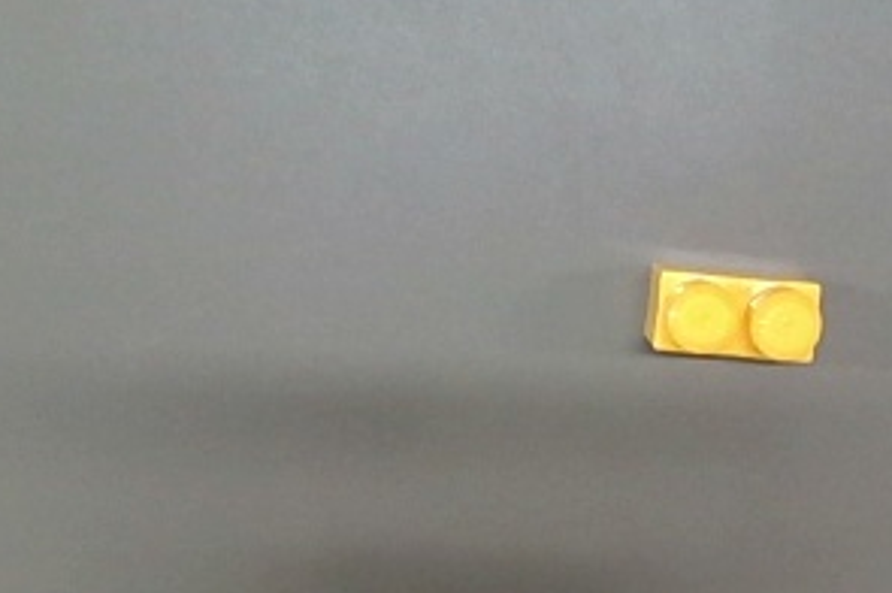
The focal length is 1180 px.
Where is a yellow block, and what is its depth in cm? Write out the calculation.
Location: (721, 316)
Opposite edges: (647, 306), (821, 326)
Size in the image = √((821 - 647)² + (326 - 306)²) = 175 px
Actual size ≈ 6.6 cm
Distance = focal length · actual size / size in the image = 1180 · 6.6 / 175 = 44.5 cm
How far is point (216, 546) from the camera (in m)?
0.498
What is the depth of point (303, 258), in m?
0.479
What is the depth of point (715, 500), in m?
0.500
